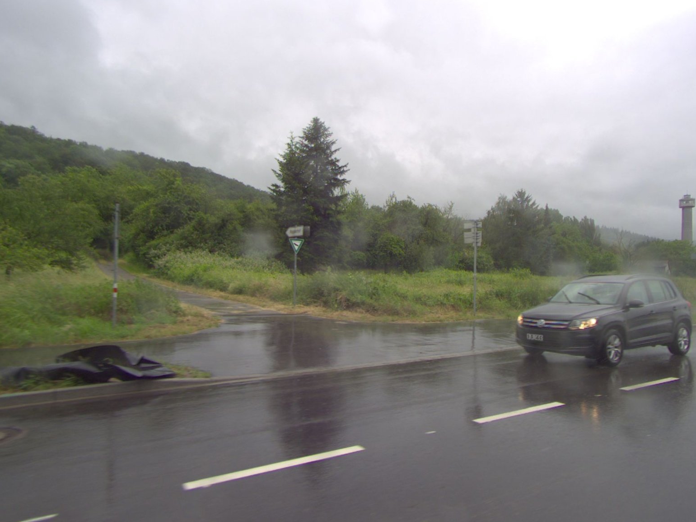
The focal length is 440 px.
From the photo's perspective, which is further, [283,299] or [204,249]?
[204,249]

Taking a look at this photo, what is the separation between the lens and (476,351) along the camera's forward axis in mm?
9794

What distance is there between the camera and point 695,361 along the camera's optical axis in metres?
9.67

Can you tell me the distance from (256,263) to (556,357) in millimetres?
34927

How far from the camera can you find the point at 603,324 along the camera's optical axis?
27.2 feet

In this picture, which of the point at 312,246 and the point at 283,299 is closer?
the point at 283,299

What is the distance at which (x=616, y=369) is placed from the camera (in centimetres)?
813

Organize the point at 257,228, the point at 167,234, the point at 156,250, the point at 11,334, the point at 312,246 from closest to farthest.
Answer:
the point at 11,334 → the point at 156,250 → the point at 167,234 → the point at 312,246 → the point at 257,228

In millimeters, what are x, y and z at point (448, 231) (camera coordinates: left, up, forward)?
(-17660, 4886, 77968)

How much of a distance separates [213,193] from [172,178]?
5.79 m

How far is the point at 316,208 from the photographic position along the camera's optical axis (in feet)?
165

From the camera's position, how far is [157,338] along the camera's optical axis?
9.93 metres

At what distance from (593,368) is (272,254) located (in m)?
39.8

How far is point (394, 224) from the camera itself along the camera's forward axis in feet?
197

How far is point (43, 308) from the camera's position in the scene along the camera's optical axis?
974 centimetres

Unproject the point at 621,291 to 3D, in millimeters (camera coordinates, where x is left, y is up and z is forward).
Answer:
(-6816, -743, 11062)

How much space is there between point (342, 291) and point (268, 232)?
136 feet

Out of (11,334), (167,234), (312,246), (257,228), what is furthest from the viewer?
(257,228)

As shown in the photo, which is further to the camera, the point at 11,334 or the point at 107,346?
the point at 107,346

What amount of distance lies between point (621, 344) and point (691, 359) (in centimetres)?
289

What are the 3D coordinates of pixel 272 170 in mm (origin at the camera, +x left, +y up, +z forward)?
(7918, 9077, 46275)

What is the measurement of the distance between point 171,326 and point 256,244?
43.1 meters

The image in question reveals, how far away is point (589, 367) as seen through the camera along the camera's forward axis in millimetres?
8242
